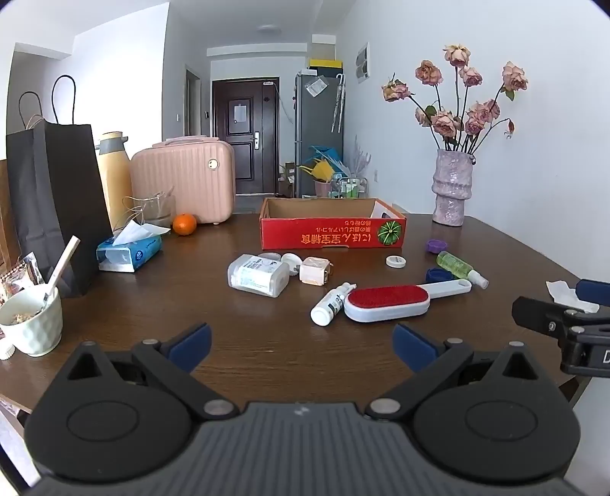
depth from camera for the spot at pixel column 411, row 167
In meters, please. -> Roughly 1.53 meters from the viewpoint.
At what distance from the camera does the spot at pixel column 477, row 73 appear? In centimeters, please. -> Depth: 52 centimeters.
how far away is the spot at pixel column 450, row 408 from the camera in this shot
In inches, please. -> Estimated at 2 inches.
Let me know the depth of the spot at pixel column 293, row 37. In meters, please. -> Its depth is about 3.47 meters.
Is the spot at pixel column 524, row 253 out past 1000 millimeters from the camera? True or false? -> False.
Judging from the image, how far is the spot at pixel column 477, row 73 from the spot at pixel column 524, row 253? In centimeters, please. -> About 50 centimeters apart.
